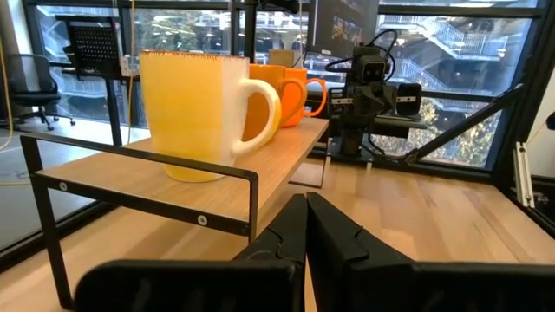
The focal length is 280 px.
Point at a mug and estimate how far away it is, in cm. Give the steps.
Location: (199, 87)
Opposite edges: (144, 104), (280, 115)
Size in the image = √((280 − 144)² + (115 − 104)²) = 136 px
Actual size ≈ 10.6 cm
Depth = focal length × actual size / size in the image = 280 × 10.6 / 136 = 21.8 cm
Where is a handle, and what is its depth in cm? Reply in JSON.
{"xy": [251, 86], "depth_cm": 22.2}
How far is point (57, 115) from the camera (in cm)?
351.9
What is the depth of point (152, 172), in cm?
25.0
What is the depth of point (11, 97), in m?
3.114
